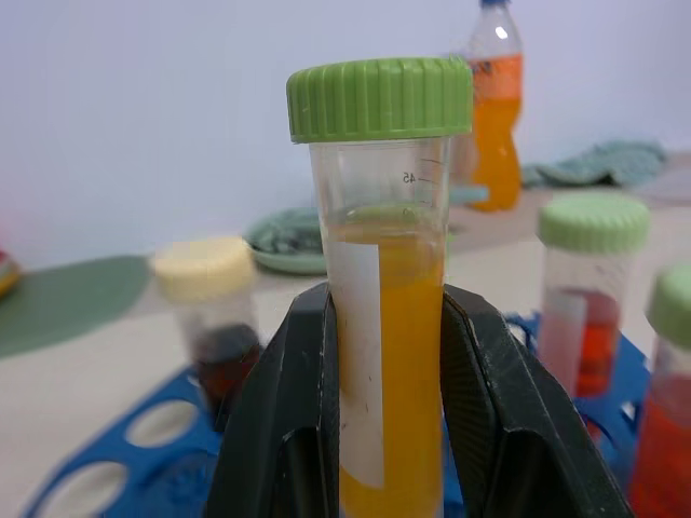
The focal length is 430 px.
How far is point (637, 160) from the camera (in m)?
0.570
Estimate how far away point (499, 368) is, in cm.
6.5
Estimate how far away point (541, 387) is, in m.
0.063
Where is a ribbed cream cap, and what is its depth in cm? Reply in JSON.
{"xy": [209, 269], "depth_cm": 13.5}
